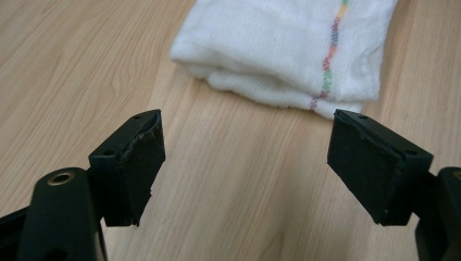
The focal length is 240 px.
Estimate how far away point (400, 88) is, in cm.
15.0
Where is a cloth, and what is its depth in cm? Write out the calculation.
Pixel: (288, 49)
Edge pixels: (172, 59), (382, 59)
Span in the image = 382 - 172 = 210 px
Actual span ~ 13.0 cm
Distance = focal length * actual span / span in the image = 240 * 13.0 / 210 = 14.9 cm
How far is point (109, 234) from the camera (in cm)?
14.4
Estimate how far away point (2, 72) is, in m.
0.22
